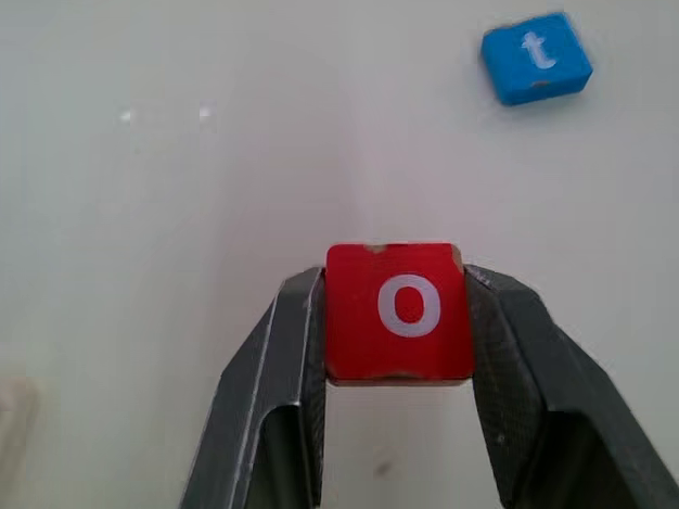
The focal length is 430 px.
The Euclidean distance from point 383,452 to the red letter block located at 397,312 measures 1 inch.
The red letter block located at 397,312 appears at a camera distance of 4 inches.
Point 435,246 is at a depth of 4 inches.
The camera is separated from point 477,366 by 3 inches.
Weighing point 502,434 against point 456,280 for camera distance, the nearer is point 502,434.
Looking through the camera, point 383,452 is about 3 inches away.
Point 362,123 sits 6 inches from the camera.
